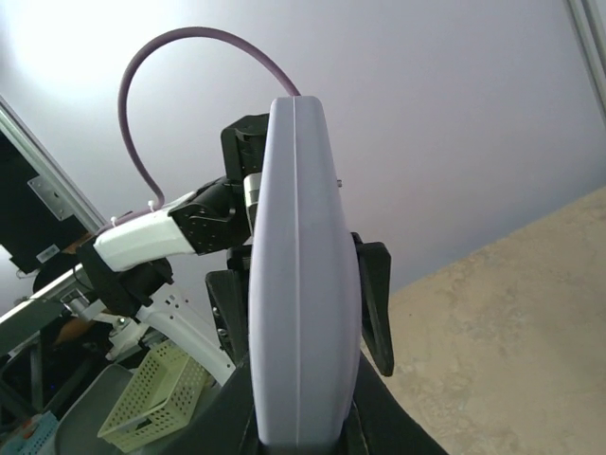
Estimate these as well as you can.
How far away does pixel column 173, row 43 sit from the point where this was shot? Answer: Roughly 68.4 centimetres.
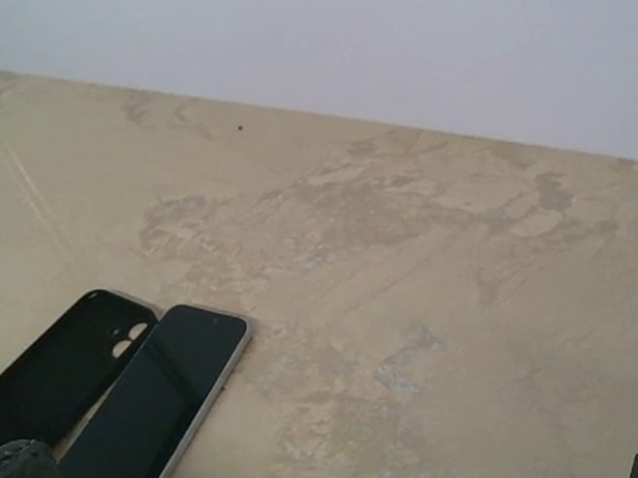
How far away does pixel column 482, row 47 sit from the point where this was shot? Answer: Roughly 51.1 centimetres.
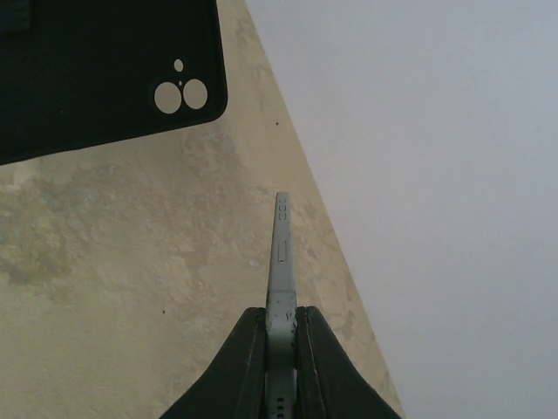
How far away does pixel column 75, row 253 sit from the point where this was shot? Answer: Roughly 25.7 centimetres.
